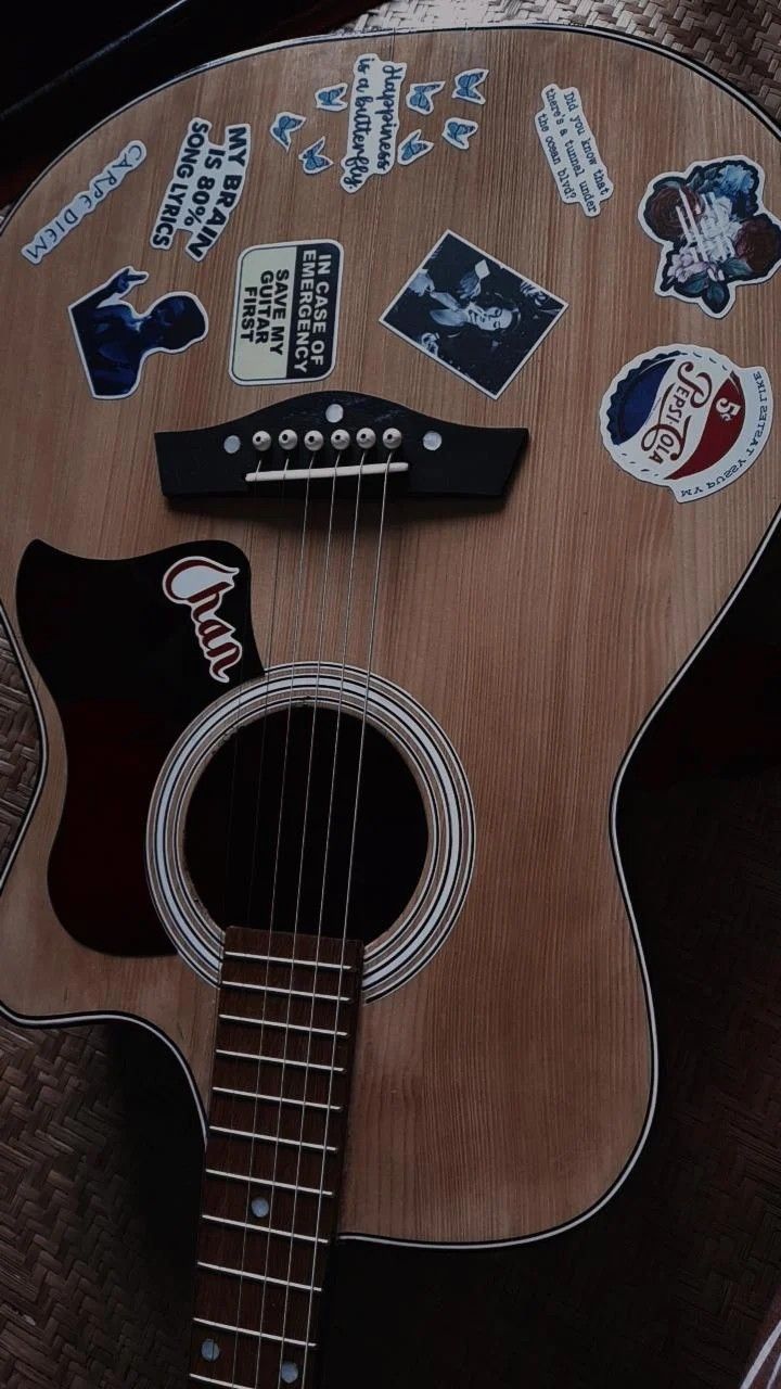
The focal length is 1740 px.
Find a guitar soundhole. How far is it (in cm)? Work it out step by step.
Pixel: (307, 829)
Endpoints: (188, 822), (426, 832)
Apparent size = √((426 - 188)² + (832 - 822)²) = 238 px
True size ≈ 10.4 cm
Distance from the camera = focal length × true size / apparent size = 1740 × 10.4 / 238 = 76.0 cm
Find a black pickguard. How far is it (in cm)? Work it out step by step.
Pixel: (119, 715)
Endpoints: (103, 948), (131, 560)
Apparent size = √((131 - 103)² + (948 - 560)²) = 389 px
True size ≈ 16.2 cm
Distance from the camera = focal length × true size / apparent size = 1740 × 16.2 / 389 = 72.5 cm
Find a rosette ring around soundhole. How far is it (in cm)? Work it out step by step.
Pixel: (426, 778)
Endpoints: (152, 800), (474, 825)
Apparent size = √((474 - 152)² + (825 - 800)²) = 323 px
True size ≈ 12.8 cm
Distance from the camera = focal length × true size / apparent size = 1740 × 12.8 / 323 = 69.0 cm
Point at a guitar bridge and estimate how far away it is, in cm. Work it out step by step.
Pixel: (337, 450)
Endpoints: (157, 453), (524, 447)
Apparent size = √((524 - 157)² + (453 - 447)²) = 367 px
True size ≈ 14.9 cm
Distance from the camera = focal length × true size / apparent size = 1740 × 14.9 / 367 = 70.6 cm
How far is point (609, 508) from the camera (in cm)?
67.4
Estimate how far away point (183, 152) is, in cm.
75.4
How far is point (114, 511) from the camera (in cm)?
73.8
